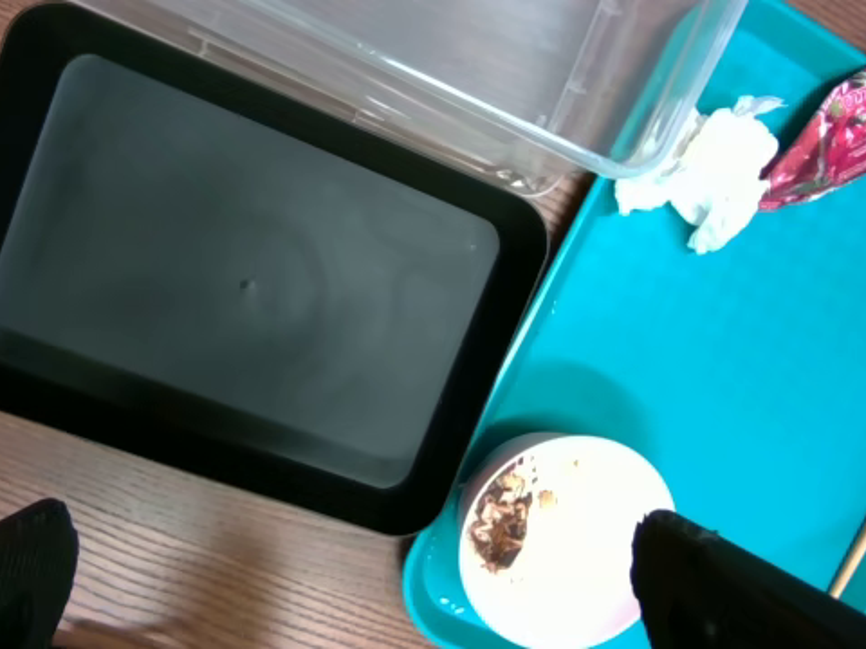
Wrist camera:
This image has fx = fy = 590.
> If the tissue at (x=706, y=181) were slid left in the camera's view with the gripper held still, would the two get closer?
yes
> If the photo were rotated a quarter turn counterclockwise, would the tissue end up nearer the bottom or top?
top
